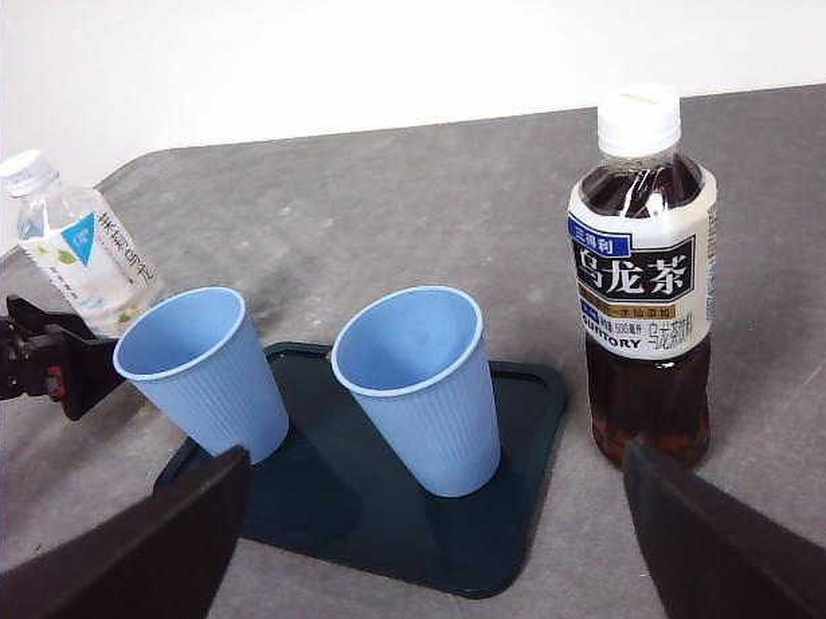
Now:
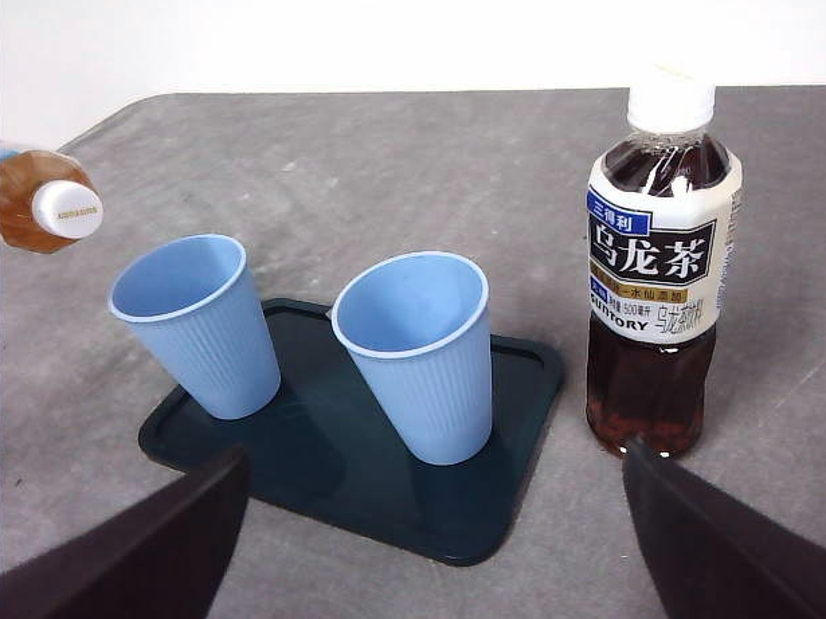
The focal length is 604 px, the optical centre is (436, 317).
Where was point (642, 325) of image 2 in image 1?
[635, 343]
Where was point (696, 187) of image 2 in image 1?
[671, 206]
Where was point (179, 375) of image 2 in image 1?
[188, 427]
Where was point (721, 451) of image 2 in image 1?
[732, 460]
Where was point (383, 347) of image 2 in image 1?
[384, 385]
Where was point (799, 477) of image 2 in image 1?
[811, 480]
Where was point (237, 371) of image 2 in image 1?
[244, 419]
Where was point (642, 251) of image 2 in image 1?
[626, 272]
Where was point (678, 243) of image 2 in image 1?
[660, 261]
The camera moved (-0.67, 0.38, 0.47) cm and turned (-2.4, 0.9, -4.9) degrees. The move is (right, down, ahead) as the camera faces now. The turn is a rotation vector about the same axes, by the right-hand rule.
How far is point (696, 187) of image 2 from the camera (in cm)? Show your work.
In image 1: (671, 206)
Lens distortion: small
With the camera's turn undone = (671, 206) rotated by (2.4, -0.9, 4.9) degrees = (672, 201)
Parallax in x = 672 - 696 = -24 px
Pixels from centre = 672 - 436 = 236 px
Depth = (focal length × move right - pixels from centre × move ahead) / parallax = (604 × (-0.67) - 236 × 0.47) / (-24) = (-404.68 - 110.92) / (-24) = -515.6 / (-24) = 21.5 cm
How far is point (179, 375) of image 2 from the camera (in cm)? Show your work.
In image 1: (188, 427)
Lens distortion: small
With the camera's turn undone = (188, 427) rotated by (2.4, -0.9, 4.9) degrees = (171, 380)
Parallax in x = 171 - 179 = -8 px, too small to triangulate
Estimated depth ≈ 38.3 cm
